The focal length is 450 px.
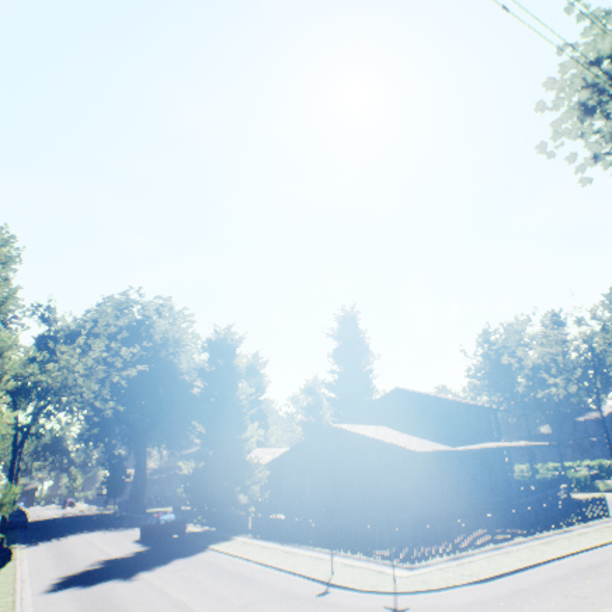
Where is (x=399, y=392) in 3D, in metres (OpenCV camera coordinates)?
(8.57, 7.78, 39.82)

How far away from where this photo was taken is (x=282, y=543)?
81.2 feet

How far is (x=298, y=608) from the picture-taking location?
13.2 m

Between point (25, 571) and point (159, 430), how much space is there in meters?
49.5

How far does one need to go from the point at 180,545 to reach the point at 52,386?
16.0 metres

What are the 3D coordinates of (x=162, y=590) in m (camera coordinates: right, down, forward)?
(-5.18, 10.46, 17.08)

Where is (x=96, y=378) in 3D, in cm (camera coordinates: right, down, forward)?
(-1729, 607, 3913)

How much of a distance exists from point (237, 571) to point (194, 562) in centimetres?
420

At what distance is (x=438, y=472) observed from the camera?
3076 centimetres

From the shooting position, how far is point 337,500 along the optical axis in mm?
29981

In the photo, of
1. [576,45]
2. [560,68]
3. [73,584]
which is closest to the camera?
[560,68]

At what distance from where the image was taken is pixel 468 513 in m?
32.1

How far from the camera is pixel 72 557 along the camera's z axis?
26938 millimetres

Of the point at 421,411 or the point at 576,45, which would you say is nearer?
the point at 576,45

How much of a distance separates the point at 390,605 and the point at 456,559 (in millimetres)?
5975

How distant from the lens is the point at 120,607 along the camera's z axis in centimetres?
1530

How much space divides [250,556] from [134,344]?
4686cm

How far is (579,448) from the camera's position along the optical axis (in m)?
74.9

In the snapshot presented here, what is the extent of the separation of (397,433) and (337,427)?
18.6 ft

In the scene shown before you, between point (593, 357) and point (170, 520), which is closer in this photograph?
point (170, 520)

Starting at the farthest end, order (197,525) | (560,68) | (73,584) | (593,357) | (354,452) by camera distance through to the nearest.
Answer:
(593,357) → (197,525) → (354,452) → (73,584) → (560,68)

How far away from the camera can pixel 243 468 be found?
34.1 m

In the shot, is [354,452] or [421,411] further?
[421,411]
